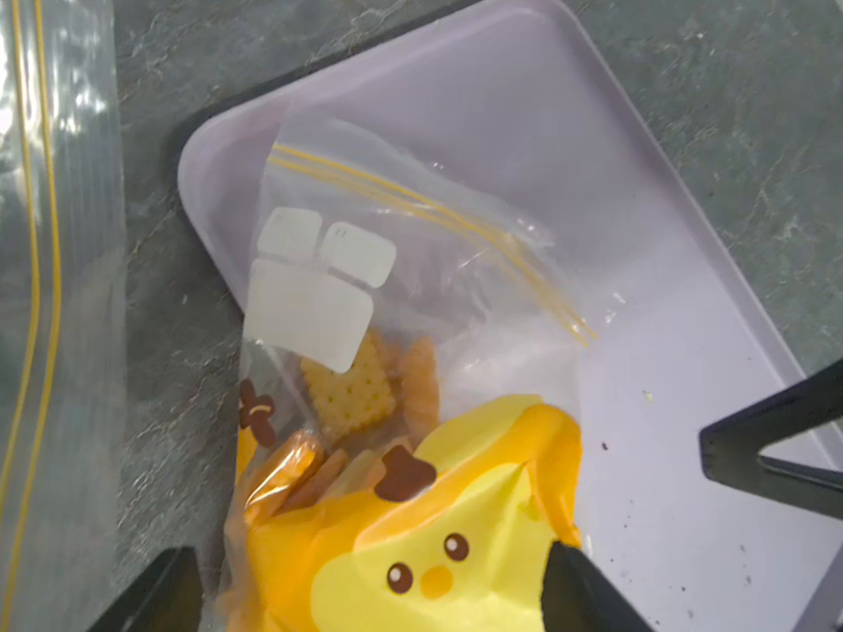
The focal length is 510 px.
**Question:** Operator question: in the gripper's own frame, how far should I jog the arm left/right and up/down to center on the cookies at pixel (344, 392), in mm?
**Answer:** Left 8mm and down 29mm.

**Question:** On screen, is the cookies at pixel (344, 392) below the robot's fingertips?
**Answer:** No.

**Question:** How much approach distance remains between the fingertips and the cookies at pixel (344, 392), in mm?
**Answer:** Approximately 89mm.

